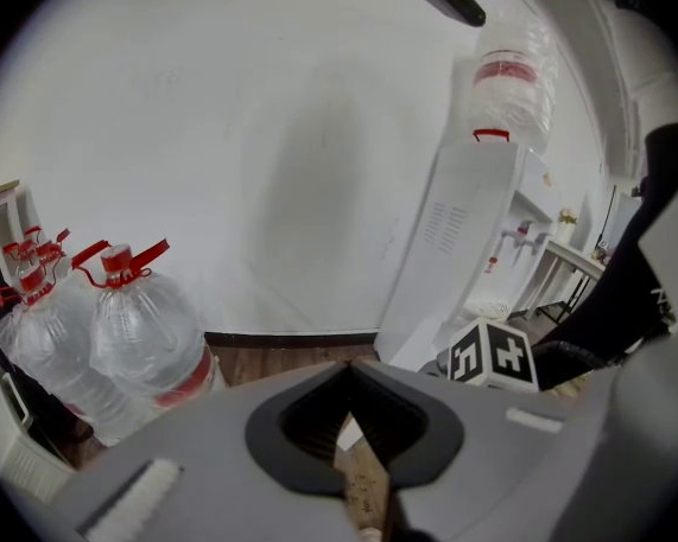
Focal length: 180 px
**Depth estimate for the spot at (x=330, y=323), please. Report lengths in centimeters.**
68.5

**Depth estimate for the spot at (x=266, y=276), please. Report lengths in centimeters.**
54.1

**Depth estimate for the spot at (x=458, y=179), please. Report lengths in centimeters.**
38.2

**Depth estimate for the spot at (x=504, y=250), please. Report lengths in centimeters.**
35.4

